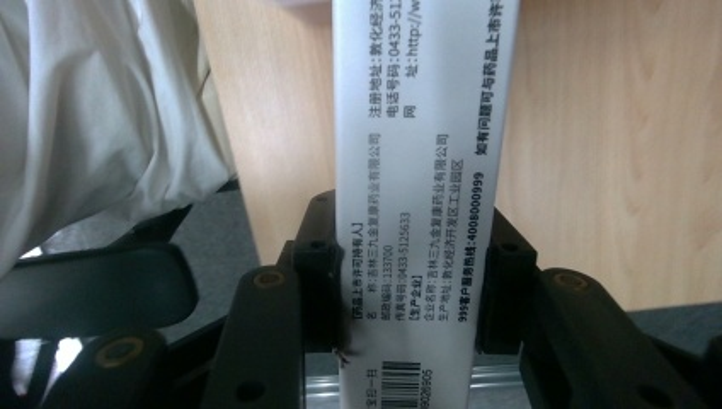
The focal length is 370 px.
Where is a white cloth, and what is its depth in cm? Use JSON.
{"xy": [111, 149], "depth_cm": 30.5}
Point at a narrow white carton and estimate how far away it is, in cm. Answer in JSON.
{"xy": [423, 50], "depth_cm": 6.5}
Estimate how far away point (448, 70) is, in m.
0.065
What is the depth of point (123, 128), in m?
0.300
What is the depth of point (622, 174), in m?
0.326
